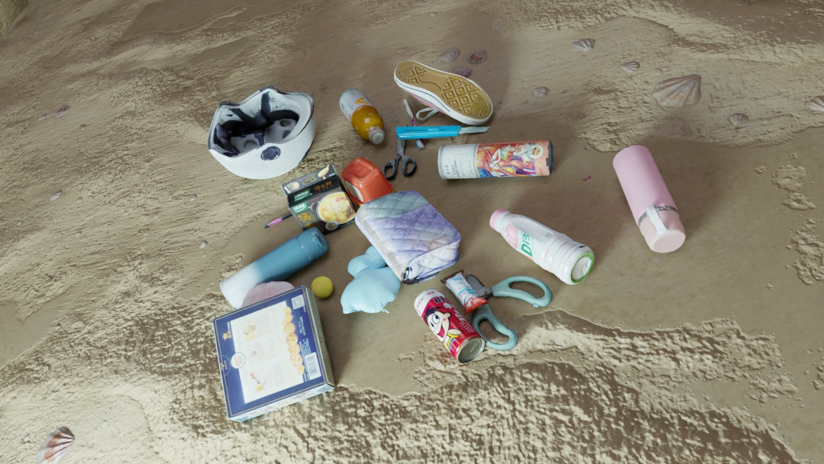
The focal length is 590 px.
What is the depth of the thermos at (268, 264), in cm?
116.2
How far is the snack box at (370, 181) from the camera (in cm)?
121.8
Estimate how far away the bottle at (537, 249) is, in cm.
100.0
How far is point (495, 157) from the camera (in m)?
1.111
